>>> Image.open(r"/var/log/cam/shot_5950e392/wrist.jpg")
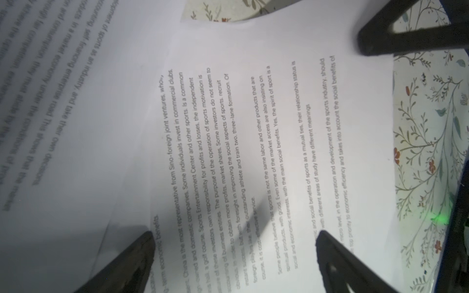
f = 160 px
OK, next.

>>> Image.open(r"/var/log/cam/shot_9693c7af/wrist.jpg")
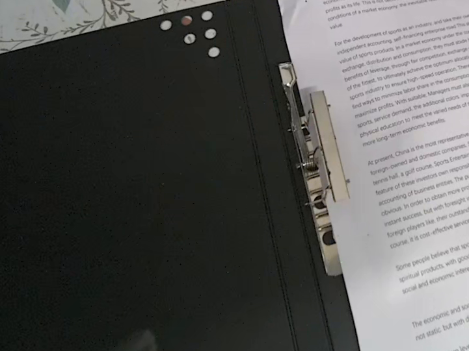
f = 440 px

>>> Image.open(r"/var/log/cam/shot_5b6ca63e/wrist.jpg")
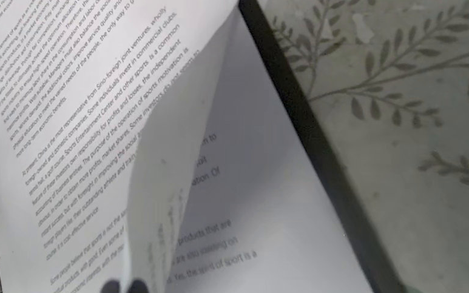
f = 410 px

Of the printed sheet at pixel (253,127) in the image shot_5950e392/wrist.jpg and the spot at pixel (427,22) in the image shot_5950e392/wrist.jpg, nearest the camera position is the printed sheet at pixel (253,127) in the image shot_5950e392/wrist.jpg.
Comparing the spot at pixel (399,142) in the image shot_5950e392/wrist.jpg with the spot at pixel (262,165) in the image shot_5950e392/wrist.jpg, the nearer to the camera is the spot at pixel (262,165) in the image shot_5950e392/wrist.jpg.
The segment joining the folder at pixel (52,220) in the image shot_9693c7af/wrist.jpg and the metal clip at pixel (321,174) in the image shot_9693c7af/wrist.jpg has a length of 0.17 m.
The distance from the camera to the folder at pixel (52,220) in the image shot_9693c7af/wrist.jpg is 0.33 m.
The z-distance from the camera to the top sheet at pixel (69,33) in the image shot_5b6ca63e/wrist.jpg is 0.22 m.
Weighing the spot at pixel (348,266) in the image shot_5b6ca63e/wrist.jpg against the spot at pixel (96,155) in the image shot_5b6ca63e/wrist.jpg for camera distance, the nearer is the spot at pixel (348,266) in the image shot_5b6ca63e/wrist.jpg.
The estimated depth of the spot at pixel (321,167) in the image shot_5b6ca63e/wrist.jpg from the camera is 0.16 m.
